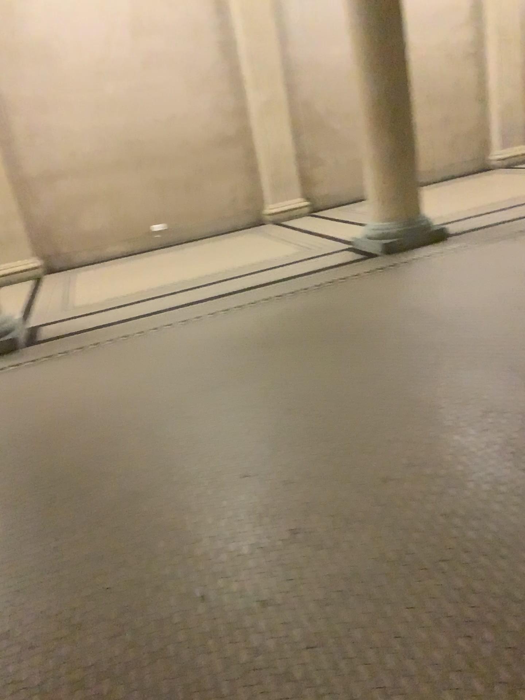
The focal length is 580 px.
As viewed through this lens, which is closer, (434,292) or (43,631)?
(43,631)

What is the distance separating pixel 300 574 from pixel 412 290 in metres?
3.08

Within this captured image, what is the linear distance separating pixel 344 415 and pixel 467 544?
1.04 meters

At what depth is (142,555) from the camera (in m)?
2.15

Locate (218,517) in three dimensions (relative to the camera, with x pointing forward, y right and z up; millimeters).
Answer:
(2279, -166, -683)

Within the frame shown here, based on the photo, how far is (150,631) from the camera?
1.80 meters

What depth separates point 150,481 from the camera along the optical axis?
8.60 ft

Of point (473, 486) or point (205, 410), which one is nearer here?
point (473, 486)

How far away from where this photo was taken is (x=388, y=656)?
1566 millimetres

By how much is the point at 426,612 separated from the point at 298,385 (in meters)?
1.72

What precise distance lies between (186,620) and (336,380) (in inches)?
67.5

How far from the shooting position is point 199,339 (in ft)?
14.5

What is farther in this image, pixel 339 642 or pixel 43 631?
pixel 43 631

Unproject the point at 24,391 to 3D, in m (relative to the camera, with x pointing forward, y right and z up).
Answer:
(4.04, -1.64, -0.34)

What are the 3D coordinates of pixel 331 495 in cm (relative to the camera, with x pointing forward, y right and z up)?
(228, 27, -60)

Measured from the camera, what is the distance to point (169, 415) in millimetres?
3240

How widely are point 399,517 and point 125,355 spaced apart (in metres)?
2.80

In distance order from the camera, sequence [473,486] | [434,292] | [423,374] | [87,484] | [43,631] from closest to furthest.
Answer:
1. [43,631]
2. [473,486]
3. [87,484]
4. [423,374]
5. [434,292]

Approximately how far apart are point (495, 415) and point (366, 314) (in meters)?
1.72

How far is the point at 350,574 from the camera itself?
6.14ft

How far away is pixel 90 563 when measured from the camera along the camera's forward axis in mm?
2154

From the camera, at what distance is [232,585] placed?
191 centimetres

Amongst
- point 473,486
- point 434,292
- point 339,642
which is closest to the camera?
point 339,642
